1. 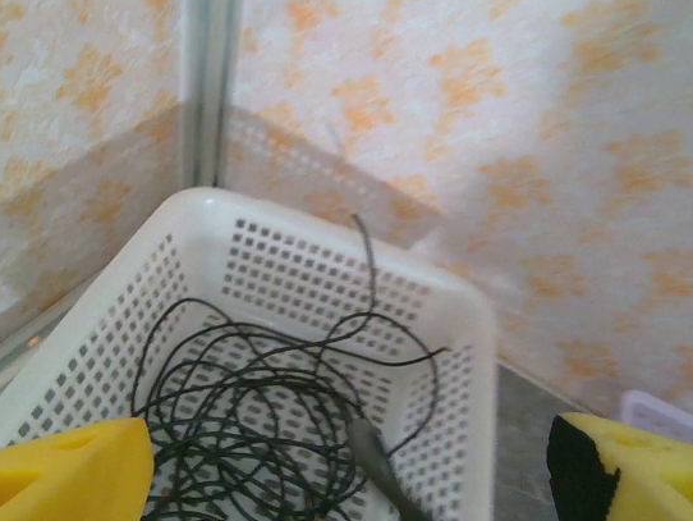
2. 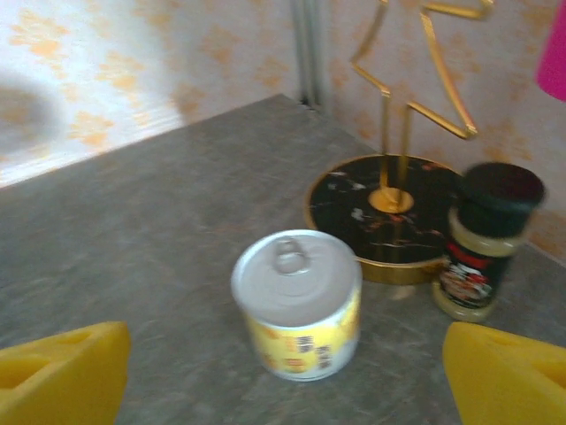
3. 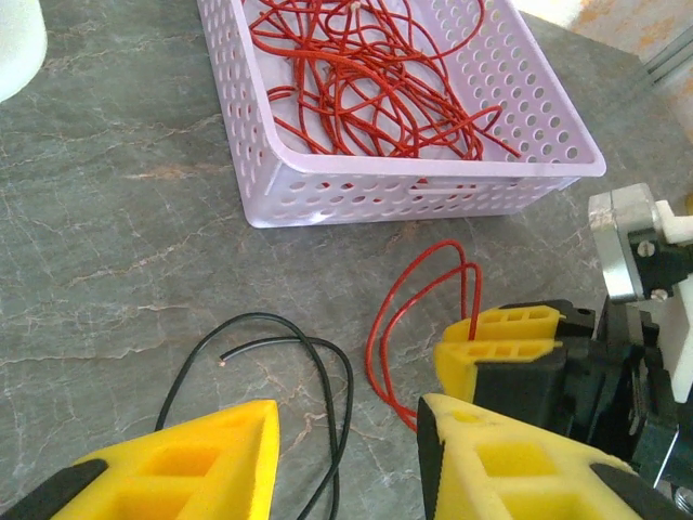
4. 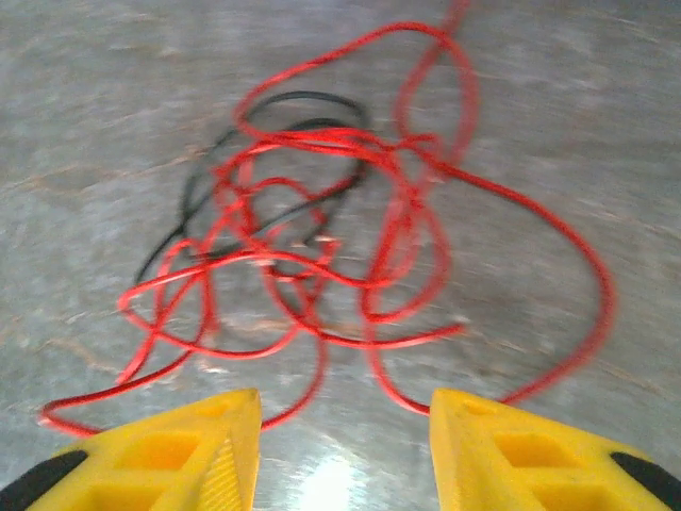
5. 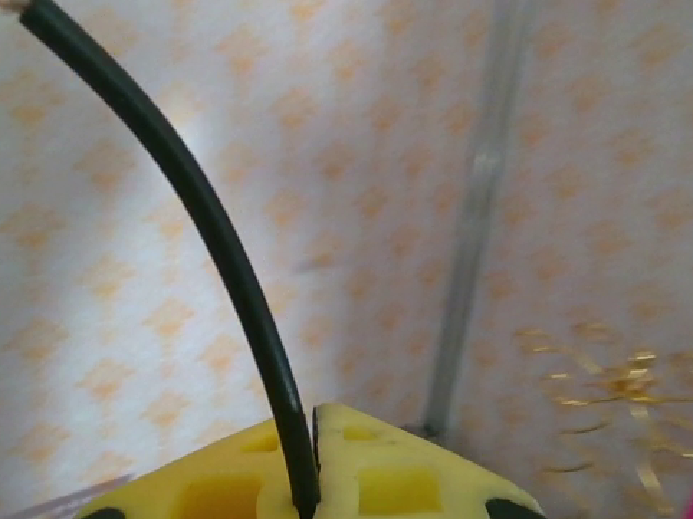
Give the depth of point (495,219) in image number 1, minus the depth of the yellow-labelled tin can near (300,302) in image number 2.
24 cm
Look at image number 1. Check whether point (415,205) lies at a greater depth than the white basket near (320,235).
yes
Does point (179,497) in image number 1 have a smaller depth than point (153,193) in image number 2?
yes
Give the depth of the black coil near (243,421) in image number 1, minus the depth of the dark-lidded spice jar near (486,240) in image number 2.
19 cm
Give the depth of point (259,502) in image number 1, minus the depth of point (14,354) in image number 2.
26 cm
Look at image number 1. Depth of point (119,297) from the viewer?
33 cm
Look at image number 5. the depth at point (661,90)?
68 cm
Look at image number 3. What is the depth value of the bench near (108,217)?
23 cm
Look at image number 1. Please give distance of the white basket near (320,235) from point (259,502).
19 cm
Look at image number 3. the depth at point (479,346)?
21 cm
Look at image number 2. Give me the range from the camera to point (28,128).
45 cm
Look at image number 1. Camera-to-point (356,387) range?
42 cm
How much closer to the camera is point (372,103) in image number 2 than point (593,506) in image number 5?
35 cm
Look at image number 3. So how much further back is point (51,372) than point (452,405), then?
10 cm
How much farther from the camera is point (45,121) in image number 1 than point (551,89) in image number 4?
18 cm
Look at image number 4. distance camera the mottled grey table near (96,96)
26 cm
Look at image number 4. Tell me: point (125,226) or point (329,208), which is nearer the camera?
point (329,208)
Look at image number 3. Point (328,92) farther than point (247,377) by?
11 cm
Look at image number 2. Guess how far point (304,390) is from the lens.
21 cm
